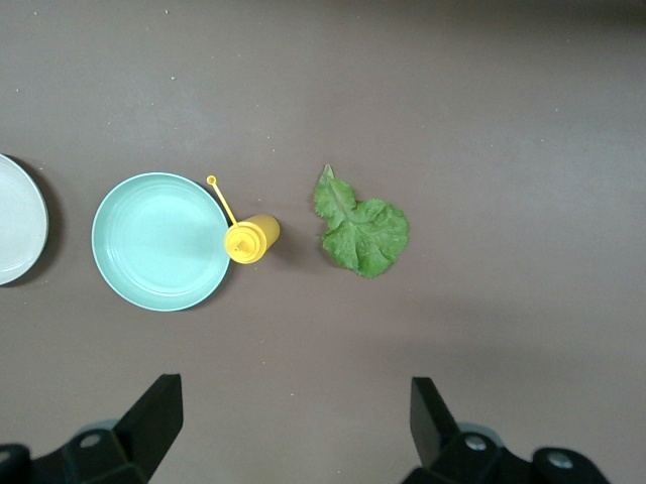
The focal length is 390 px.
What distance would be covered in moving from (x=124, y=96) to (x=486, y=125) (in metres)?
0.516

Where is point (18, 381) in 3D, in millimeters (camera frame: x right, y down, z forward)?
(-477, 215, 603)

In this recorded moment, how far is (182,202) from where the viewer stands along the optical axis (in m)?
0.560

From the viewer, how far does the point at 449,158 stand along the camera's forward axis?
1.846ft

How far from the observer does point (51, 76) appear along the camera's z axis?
54.6 centimetres

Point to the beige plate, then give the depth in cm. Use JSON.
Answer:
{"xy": [15, 231], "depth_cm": 56.2}

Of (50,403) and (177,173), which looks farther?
(50,403)

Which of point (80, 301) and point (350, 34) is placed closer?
point (350, 34)

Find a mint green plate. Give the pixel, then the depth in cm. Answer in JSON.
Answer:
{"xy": [159, 239], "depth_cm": 56.7}

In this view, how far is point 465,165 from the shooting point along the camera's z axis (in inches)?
22.21

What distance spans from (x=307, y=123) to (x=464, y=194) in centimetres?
25.0

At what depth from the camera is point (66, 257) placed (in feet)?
1.898

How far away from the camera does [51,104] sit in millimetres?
551

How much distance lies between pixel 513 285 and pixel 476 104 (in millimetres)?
273

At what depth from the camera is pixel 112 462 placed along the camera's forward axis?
0.097 meters

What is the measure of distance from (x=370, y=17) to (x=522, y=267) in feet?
1.386

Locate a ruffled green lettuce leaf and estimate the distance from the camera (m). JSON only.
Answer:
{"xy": [362, 227], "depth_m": 0.559}

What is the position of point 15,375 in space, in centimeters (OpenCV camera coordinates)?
(-48.1, 20.5, 60.1)

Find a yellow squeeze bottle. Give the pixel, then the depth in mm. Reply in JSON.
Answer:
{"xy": [250, 239], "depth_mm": 421}

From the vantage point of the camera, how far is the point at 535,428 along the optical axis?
0.616 metres
